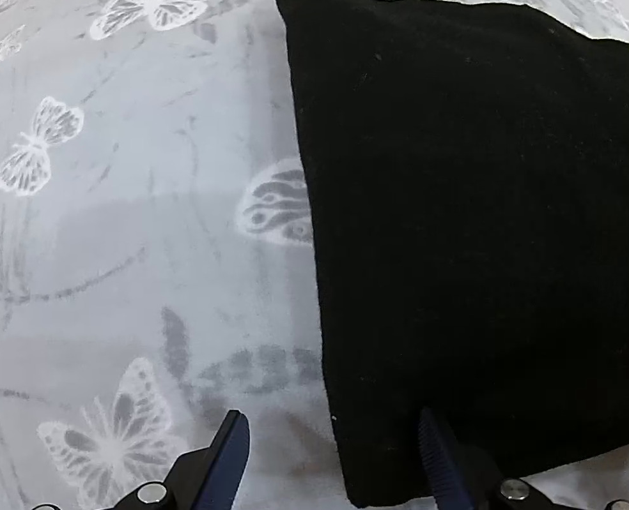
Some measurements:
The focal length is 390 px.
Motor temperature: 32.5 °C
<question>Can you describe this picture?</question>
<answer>A piece of black fabric lies on a pale grey patterned cloth, with two dark gripper fingers reaching in from the bottom edge.</answer>
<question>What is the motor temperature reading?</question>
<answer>32.5 °C</answer>
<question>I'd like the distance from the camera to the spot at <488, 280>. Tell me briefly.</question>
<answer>That's 12.4 centimetres.</answer>
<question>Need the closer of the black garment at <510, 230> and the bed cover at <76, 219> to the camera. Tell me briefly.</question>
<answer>Looks like the black garment.</answer>
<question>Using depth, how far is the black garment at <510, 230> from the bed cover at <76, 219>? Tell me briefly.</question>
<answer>Around 18.8 centimetres, point to point.</answer>
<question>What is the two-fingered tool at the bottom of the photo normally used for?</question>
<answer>It is used for gripping and picking up objects.</answer>
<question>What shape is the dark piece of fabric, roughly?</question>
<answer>The part in view is roughly rectangular.</answer>
